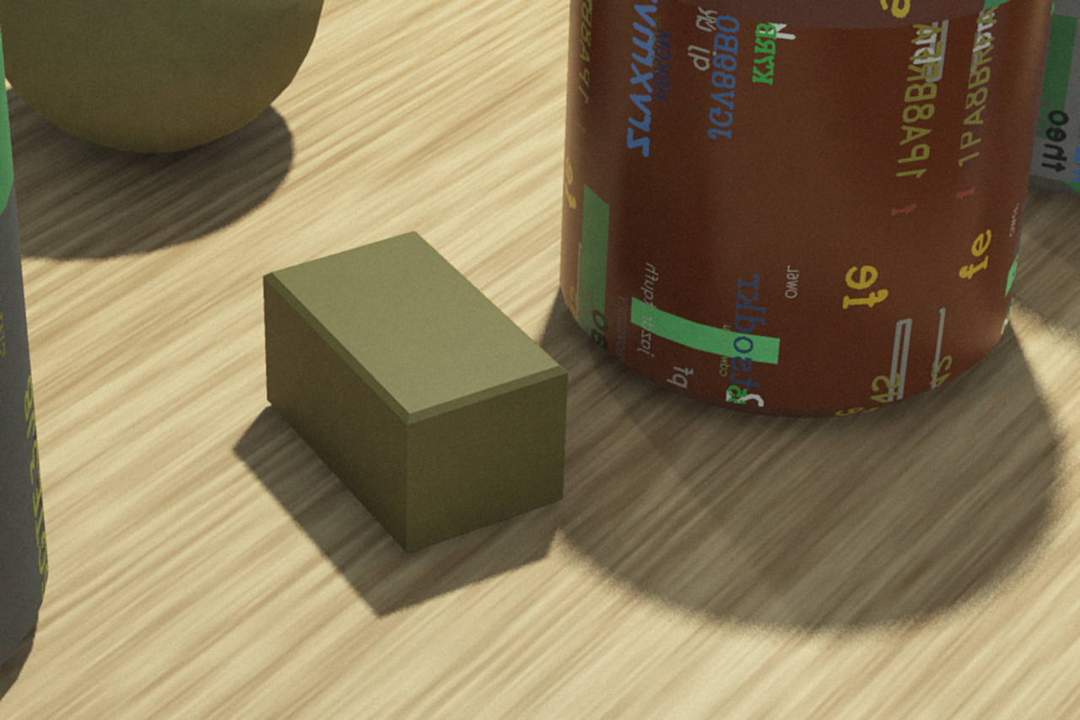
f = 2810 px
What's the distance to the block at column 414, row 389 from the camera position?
Approximately 17.1 in.
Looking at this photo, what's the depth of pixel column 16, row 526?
Approximately 15.9 in.
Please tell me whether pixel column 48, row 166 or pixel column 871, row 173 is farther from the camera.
Pixel column 48, row 166.
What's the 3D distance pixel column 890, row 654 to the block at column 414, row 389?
Approximately 3.3 in.
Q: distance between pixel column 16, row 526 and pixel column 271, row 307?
Approximately 2.9 in.
